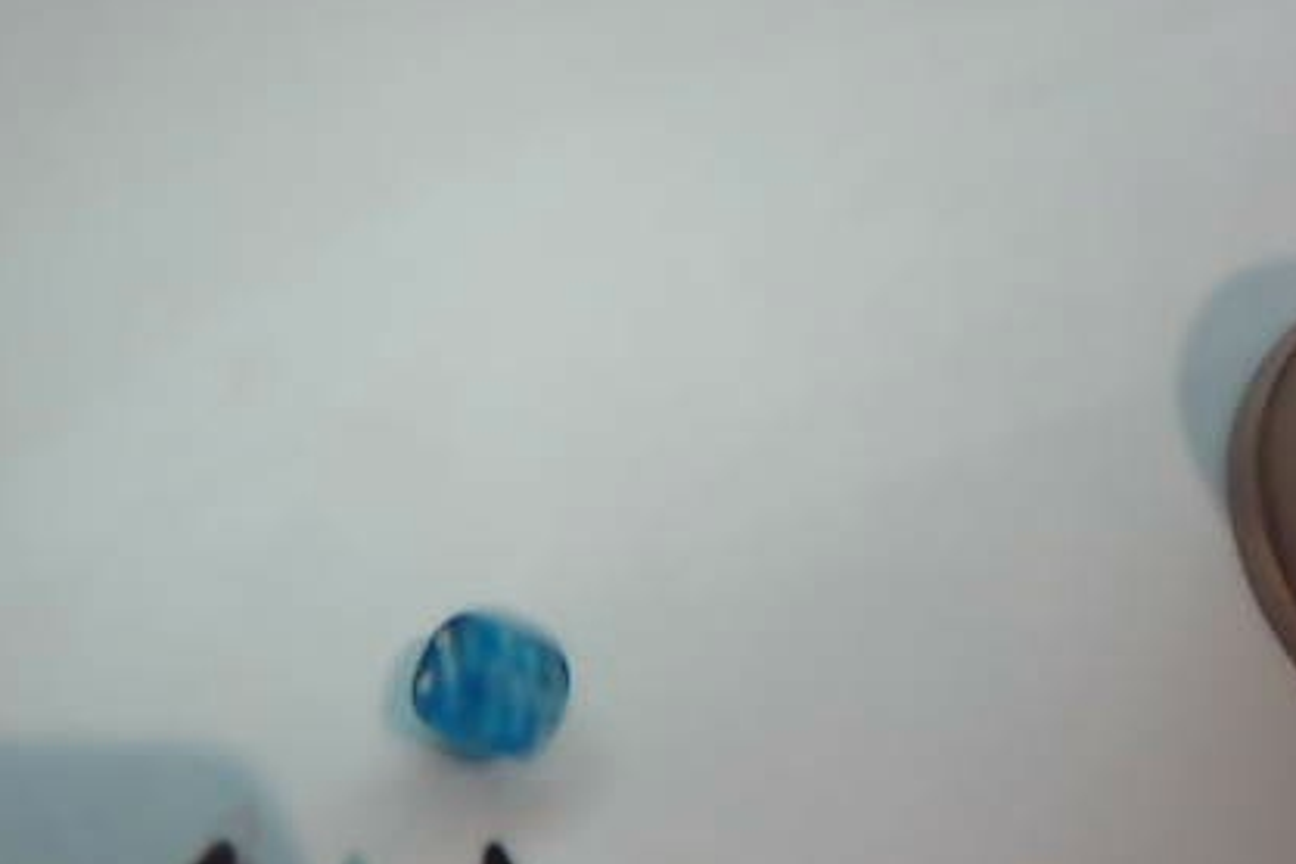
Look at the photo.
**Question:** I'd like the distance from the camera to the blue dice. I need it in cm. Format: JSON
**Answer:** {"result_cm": 14.9}

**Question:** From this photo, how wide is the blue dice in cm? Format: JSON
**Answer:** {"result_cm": 1.7}

